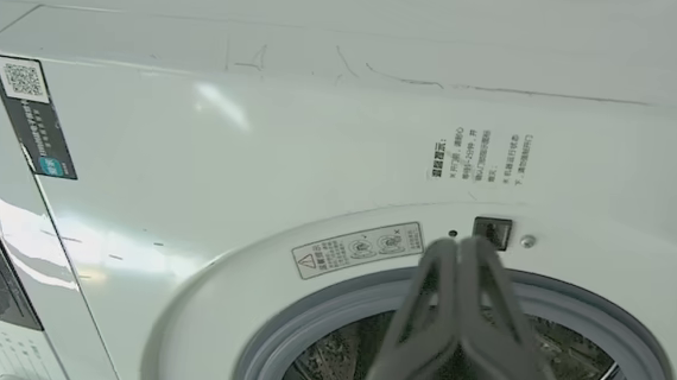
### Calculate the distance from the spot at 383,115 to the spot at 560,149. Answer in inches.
Around 3.4 in.

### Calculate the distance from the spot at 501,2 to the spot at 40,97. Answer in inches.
Around 10.0 in.

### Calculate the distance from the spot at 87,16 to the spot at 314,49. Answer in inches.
Around 4.6 in.

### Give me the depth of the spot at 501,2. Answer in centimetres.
35.7 cm.

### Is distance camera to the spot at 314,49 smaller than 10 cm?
Nope.

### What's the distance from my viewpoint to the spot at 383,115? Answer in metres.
It's about 0.277 m away.

